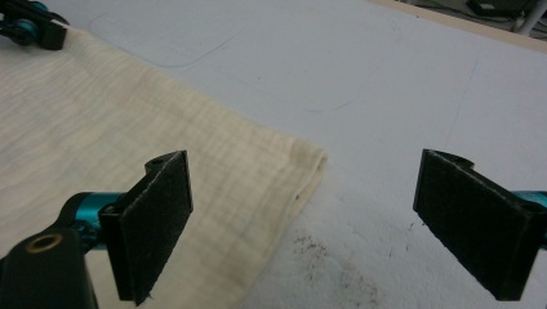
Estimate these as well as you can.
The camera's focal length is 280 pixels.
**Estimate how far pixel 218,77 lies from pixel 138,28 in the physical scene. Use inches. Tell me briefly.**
Around 4.7 inches, point to point.

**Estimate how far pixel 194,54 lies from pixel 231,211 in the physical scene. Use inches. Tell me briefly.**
Around 6.4 inches, point to point.

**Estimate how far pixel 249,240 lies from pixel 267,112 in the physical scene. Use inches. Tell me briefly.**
Around 3.8 inches, point to point.

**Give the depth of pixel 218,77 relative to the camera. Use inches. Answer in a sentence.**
It's roughly 9.1 inches from the lens.

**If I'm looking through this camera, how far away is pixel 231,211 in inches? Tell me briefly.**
Close to 6.2 inches.

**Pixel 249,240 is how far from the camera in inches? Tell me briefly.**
Roughly 5.8 inches from the viewpoint.

